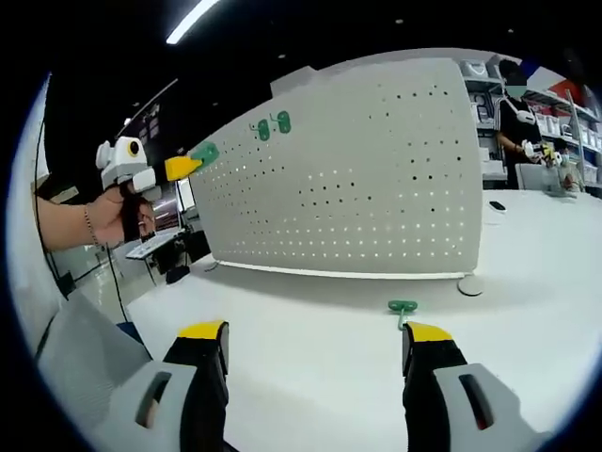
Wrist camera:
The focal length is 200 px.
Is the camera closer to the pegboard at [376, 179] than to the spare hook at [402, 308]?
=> No.
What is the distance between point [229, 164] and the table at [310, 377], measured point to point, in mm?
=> My estimate is 457 millimetres.
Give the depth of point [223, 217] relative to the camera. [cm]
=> It's 51.0 centimetres away.
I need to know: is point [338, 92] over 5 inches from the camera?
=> Yes.
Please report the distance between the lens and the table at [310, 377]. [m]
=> Estimated at 0.191 metres.
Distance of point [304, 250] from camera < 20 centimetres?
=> No.
